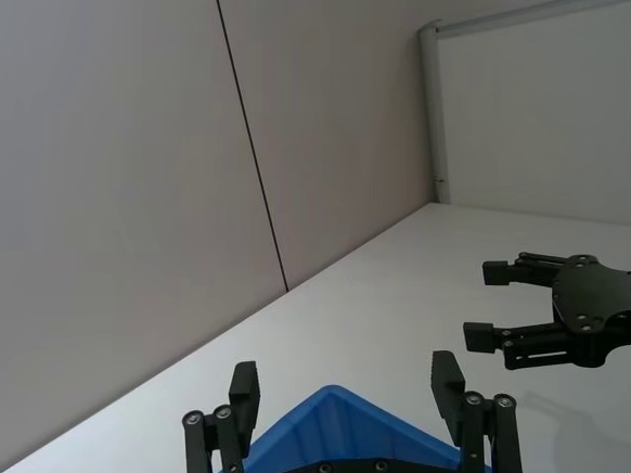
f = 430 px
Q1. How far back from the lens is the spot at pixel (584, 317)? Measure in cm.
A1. 22.5 cm

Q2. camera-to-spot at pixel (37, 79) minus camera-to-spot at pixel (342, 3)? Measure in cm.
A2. -25.4 cm

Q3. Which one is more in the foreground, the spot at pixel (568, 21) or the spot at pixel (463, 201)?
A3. The spot at pixel (568, 21)

